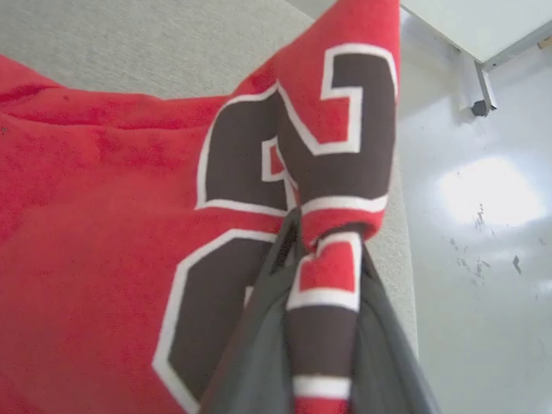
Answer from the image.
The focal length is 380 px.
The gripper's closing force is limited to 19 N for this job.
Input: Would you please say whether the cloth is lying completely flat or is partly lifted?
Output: The cloth is partly lifted, with a section bunched up at the gripper.
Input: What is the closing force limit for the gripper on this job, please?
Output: 19 N
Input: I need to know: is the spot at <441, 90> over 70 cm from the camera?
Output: Yep
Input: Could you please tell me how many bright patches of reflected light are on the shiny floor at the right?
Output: There is one bright patch of reflected light on the floor.
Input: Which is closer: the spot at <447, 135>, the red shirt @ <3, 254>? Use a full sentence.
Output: Of the spot at <447, 135> and the red shirt @ <3, 254>, the lower depth value goes to the red shirt @ <3, 254>.
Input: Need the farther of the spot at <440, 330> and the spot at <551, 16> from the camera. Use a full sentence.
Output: In terms of distance to the camera, between the spot at <440, 330> and the spot at <551, 16> the larger belongs to the spot at <551, 16>.
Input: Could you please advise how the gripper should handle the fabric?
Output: Hold it firmly and lift slowly.
